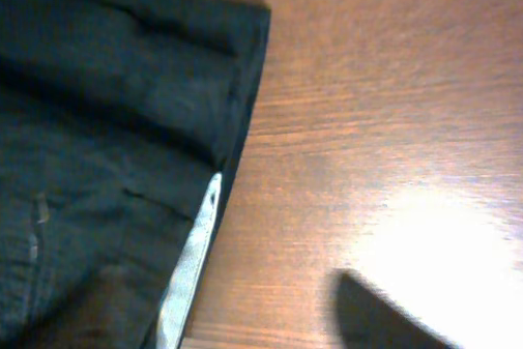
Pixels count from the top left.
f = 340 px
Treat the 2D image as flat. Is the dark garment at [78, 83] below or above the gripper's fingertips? above
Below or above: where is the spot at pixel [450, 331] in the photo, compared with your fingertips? below
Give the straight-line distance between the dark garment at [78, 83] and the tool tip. about 18.8 cm
